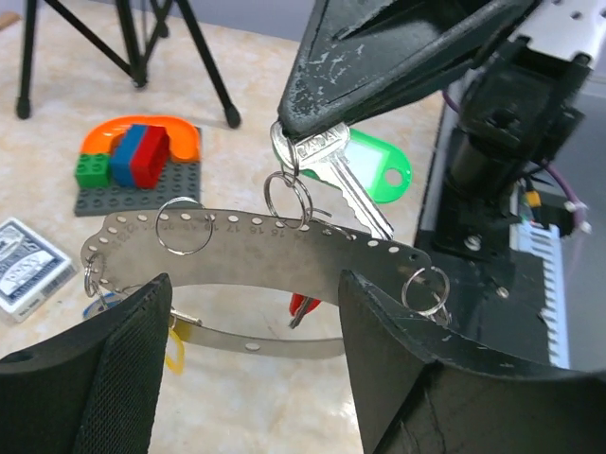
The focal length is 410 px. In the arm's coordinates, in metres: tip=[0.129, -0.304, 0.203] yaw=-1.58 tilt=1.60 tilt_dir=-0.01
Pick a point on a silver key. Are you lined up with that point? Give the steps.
Silver key: pixel (319, 150)
Where the gripper would land if it went straight down: (259, 430)
Offset right in the image ≈ 0.021 m
Offset up in the image ≈ 0.022 m
Image right, in the arm's axes = (cos(yaw), sin(yaw)) = (cos(-1.58), sin(-1.58)) = (-0.009, -1.000)
Image up, in the arm's axes = (-sin(yaw), cos(yaw)) = (1.000, -0.009)
Move = offset right × image right + offset up × image up = 0.021 × (-0.009, -1.000) + 0.022 × (1.000, -0.009) = (0.022, -0.021) m
Goal = tip + move = (0.129, -0.304) + (0.022, -0.021) = (0.151, -0.325) m
Distance to move = √(0.022² + (-0.021)²) = 0.030 m
Lined up (within 0.02 m)? 0.030 ≥ 0.02, so no
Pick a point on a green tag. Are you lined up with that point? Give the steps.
Green tag: pixel (377, 160)
Where the gripper would land if it went straight down: (259, 430)
Offset right in the image ≈ 0.040 m
Offset up in the image ≈ 0.021 m
Image right, in the arm's axes = (cos(yaw), sin(yaw)) = (cos(-1.58), sin(-1.58)) = (-0.009, -1.000)
Image up, in the arm's axes = (-sin(yaw), cos(yaw)) = (1.000, -0.009)
Move = offset right × image right + offset up × image up = 0.040 × (-0.009, -1.000) + 0.021 × (1.000, -0.009) = (0.021, -0.040) m
Goal = tip + move = (0.129, -0.304) + (0.021, -0.040) = (0.150, -0.344) m
Distance to move = √(0.021² + (-0.040)²) = 0.045 m
Lined up (within 0.02 m)? 0.045 ≥ 0.02, so no
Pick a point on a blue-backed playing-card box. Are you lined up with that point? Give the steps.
Blue-backed playing-card box: pixel (12, 264)
Where the gripper would land if it went straight down: (259, 430)
Offset right in the image ≈ -0.216 m
Offset up in the image ≈ 0.125 m
Image right, in the arm's axes = (cos(yaw), sin(yaw)) = (cos(-1.58), sin(-1.58)) = (-0.009, -1.000)
Image up, in the arm's axes = (-sin(yaw), cos(yaw)) = (1.000, -0.009)
Move = offset right × image right + offset up × image up = -0.216 × (-0.009, -1.000) + 0.125 × (1.000, -0.009) = (0.127, 0.215) m
Goal = tip + move = (0.129, -0.304) + (0.127, 0.215) = (0.256, -0.089) m
Distance to move = √(0.127² + 0.215²) = 0.250 m
Lined up (within 0.02 m)? 0.250 ≥ 0.02, so no
